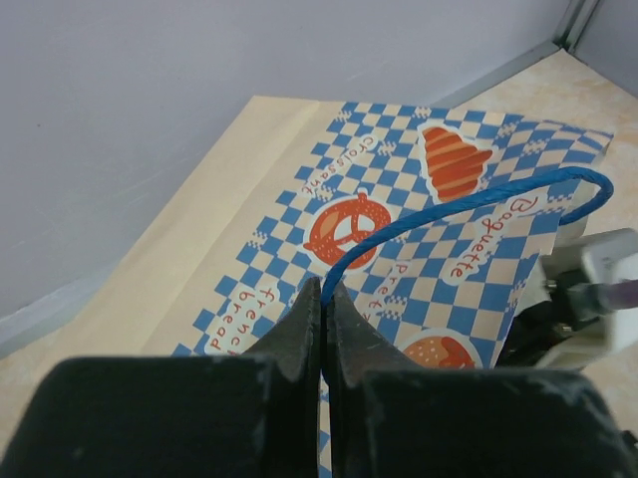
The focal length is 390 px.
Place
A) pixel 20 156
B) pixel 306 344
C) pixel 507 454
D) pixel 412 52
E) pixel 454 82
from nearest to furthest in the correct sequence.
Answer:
pixel 507 454 → pixel 306 344 → pixel 20 156 → pixel 412 52 → pixel 454 82

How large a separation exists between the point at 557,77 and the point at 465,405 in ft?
2.042

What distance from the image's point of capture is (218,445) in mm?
30

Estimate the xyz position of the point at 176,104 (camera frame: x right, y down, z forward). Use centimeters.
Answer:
(-13.4, -12.3, 35.2)

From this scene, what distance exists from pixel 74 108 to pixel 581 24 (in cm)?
64.5

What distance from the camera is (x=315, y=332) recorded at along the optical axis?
95 mm

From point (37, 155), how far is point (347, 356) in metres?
0.354

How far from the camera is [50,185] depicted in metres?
0.344

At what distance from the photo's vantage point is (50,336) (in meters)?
0.418

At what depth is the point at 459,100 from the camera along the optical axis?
0.525m

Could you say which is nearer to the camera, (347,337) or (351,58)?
(347,337)

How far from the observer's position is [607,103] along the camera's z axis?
0.492 meters

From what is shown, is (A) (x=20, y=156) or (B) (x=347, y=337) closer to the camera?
(B) (x=347, y=337)

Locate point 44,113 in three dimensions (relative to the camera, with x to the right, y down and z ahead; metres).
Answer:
(-0.217, -0.098, 0.299)

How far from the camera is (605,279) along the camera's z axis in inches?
6.08

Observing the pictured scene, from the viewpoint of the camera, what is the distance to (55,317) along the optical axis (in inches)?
16.82

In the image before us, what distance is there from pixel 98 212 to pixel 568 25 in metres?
0.669
